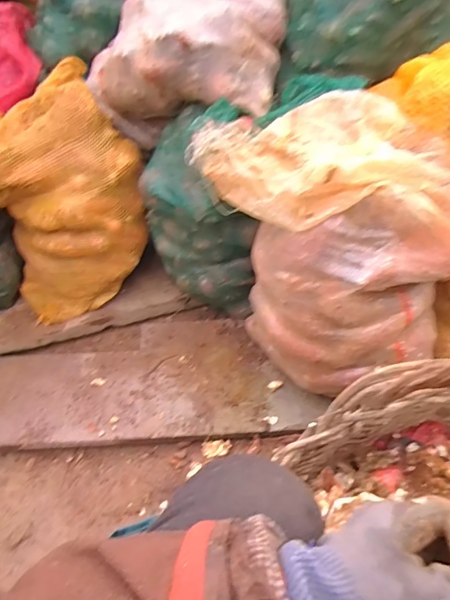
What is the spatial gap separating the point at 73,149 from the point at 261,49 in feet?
1.286

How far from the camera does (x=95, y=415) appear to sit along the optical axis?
79.1cm

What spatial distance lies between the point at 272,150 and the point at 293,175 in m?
0.073

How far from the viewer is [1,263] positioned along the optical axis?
35.65 inches

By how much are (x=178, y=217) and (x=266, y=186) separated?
268mm

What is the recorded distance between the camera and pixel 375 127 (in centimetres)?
65.8

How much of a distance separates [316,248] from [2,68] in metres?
0.996

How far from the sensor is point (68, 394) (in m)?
0.817

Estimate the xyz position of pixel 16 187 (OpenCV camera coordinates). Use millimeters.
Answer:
(-414, -223, 792)

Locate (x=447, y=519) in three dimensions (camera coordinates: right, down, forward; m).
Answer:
(0.143, 0.142, 0.270)

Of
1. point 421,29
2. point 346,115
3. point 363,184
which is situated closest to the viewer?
point 363,184

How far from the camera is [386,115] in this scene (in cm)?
64.3

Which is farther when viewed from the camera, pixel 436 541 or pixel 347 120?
pixel 347 120

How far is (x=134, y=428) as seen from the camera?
76.7 centimetres

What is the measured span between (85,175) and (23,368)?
0.435 meters

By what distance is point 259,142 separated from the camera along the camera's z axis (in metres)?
0.612

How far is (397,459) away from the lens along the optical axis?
62.7cm

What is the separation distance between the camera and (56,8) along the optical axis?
98.7 cm

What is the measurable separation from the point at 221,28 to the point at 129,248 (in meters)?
0.429

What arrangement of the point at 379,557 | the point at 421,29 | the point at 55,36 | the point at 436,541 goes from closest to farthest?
the point at 379,557
the point at 436,541
the point at 421,29
the point at 55,36

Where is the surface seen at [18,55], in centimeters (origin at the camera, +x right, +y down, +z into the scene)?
(-49.9, -58.8, 97.3)

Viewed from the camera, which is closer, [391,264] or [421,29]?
[391,264]

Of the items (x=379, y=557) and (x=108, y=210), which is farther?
(x=108, y=210)
